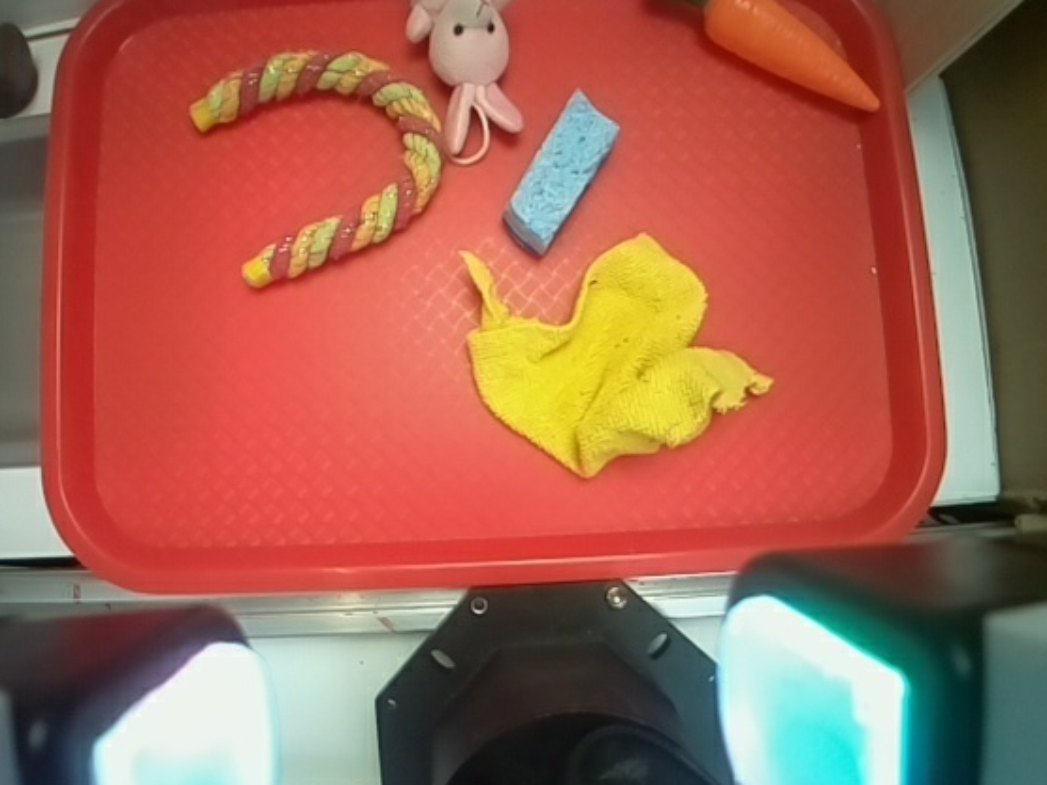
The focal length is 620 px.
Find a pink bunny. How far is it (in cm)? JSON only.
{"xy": [466, 31], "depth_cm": 26.7}
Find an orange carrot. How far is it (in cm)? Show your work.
Location: (789, 44)
Edges: (753, 63), (782, 6)
Span in pixels = sqrt((782 - 753)**2 + (63 - 6)**2) = 64 px
Real span ~ 2.8 cm
Distance from the camera = focal length * real span / span in pixels = 620 * 2.8 / 64 = 27.1 cm
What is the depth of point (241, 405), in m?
0.283
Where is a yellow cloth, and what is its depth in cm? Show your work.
Location: (620, 352)
Edges: (608, 251), (630, 455)
Span in pixels = sqrt((630 - 608)**2 + (455 - 251)**2) = 205 px
Real span ~ 9.1 cm
Distance from the camera = focal length * real span / span in pixels = 620 * 9.1 / 205 = 27.5 cm
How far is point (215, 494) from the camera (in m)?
0.280
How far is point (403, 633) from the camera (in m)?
0.285
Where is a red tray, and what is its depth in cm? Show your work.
Location: (307, 511)
Edges: (46, 278), (927, 278)
Span in pixels = 927 - 46 = 881 px
Real span ~ 41.2 cm
Distance from the camera = focal length * real span / span in pixels = 620 * 41.2 / 881 = 29.0 cm
